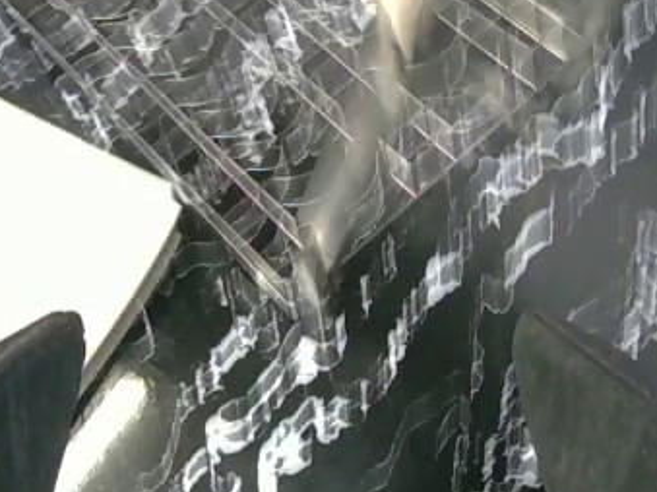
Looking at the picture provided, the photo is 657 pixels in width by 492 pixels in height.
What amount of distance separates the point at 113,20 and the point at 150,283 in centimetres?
26.2

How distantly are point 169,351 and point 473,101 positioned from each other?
1.001 ft

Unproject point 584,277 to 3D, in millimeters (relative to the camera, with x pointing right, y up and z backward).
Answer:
(182, -23, -546)

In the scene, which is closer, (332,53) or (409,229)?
(409,229)

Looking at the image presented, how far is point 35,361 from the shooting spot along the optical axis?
0.122 metres

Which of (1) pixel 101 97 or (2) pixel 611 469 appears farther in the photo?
(1) pixel 101 97

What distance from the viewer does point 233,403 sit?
0.520 m

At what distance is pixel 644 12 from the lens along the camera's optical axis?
63.4 cm

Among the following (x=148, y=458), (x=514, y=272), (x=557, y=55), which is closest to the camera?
(x=148, y=458)

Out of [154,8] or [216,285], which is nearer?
[216,285]

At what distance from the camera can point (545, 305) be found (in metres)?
0.539

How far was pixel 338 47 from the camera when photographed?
2.076 ft

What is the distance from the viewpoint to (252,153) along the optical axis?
1.957 feet

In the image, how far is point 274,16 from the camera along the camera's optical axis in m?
0.647

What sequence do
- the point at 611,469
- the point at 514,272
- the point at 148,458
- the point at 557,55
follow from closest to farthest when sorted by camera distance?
the point at 611,469, the point at 148,458, the point at 514,272, the point at 557,55

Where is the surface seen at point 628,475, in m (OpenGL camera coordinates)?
(0.038, -0.029, -0.099)

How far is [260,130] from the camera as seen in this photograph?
23.79 inches

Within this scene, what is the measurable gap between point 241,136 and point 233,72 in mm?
63

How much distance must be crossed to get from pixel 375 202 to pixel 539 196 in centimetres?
12.3

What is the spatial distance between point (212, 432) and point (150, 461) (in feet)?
0.148

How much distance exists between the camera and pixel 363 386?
1.712 feet

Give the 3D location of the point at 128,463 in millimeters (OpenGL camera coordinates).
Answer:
(-134, -146, -508)

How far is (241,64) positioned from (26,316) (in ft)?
0.873
